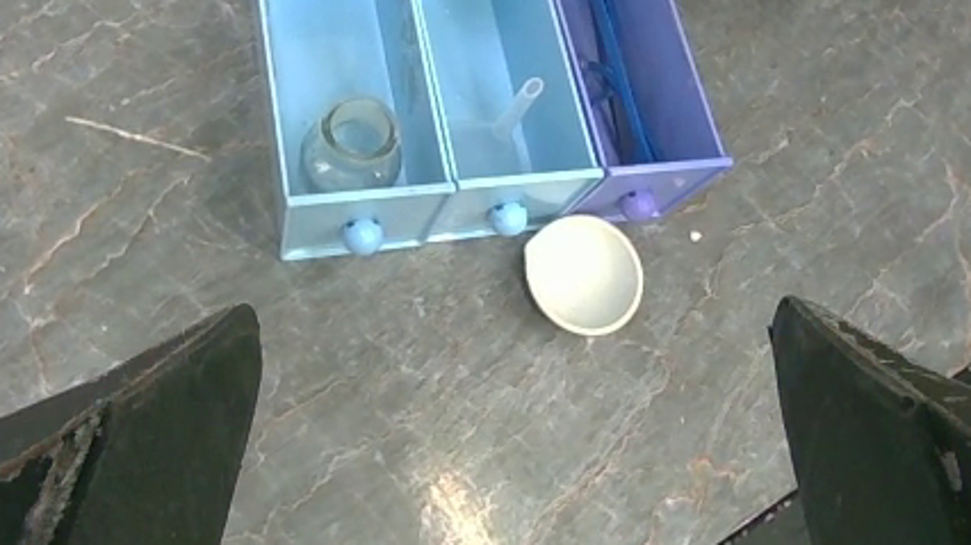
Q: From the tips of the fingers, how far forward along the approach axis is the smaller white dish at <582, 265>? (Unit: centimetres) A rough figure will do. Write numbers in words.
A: twenty centimetres
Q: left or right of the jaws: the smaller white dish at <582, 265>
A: right
